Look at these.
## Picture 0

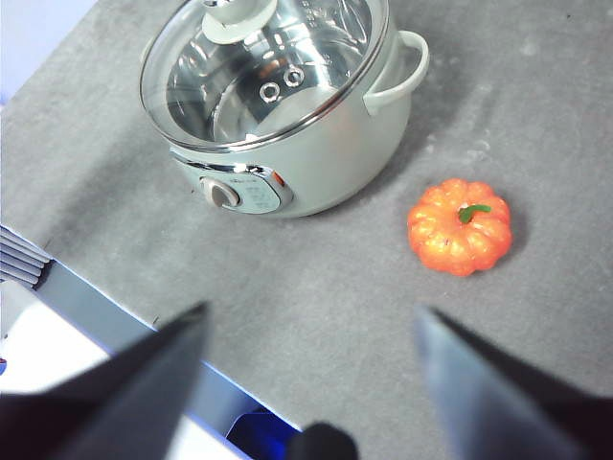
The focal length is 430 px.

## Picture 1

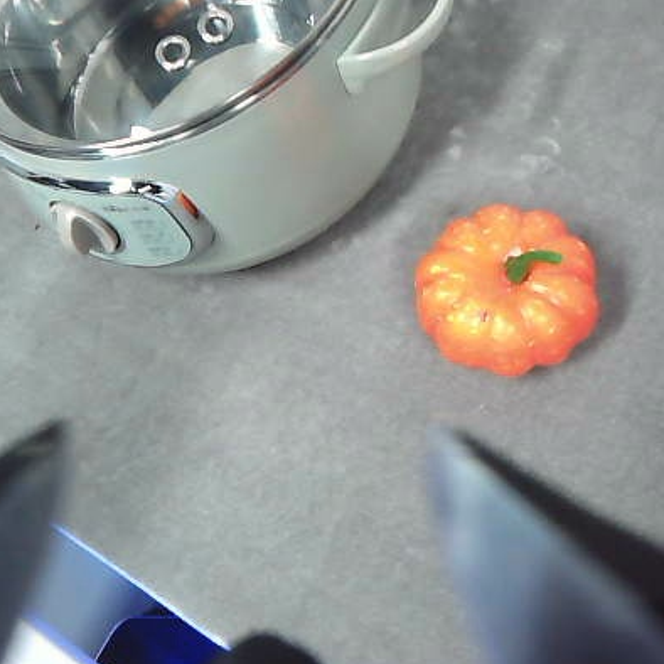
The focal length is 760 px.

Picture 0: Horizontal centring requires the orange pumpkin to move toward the left.
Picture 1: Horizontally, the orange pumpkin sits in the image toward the right.
